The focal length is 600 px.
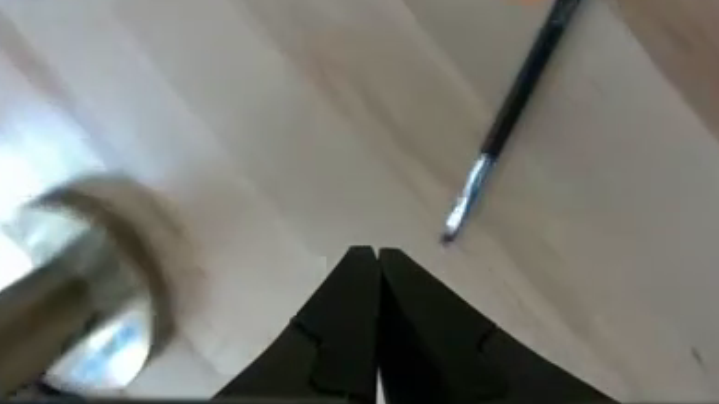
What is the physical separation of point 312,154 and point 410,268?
126 mm

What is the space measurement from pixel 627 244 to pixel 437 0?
0.10 metres

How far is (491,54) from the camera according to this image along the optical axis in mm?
181

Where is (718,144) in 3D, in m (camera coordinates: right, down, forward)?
(0.100, -0.016, 0.171)

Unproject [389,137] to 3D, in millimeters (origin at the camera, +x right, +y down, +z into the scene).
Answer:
(10, -22, 204)

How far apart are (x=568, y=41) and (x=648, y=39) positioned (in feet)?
0.07

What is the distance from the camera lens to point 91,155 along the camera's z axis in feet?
0.83

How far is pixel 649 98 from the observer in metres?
0.17

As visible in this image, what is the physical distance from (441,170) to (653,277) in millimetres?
74

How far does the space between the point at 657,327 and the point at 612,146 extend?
63mm

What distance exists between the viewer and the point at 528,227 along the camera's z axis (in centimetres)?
20.0

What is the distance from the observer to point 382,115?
0.20m

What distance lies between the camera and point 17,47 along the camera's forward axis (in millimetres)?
245

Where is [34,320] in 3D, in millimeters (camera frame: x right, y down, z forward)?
(-131, 47, 234)

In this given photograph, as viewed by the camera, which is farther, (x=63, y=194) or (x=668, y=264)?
(x=63, y=194)

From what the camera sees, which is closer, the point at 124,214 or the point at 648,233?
the point at 648,233

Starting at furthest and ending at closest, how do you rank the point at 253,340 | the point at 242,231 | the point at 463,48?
the point at 253,340 → the point at 242,231 → the point at 463,48

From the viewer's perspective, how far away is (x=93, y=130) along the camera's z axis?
0.815 feet

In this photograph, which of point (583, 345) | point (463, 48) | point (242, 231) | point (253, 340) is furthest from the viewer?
point (253, 340)

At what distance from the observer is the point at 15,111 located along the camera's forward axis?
0.26 meters

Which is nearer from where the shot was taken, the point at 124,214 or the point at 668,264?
the point at 668,264

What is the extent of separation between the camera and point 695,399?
204mm

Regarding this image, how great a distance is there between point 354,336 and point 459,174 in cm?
13.5
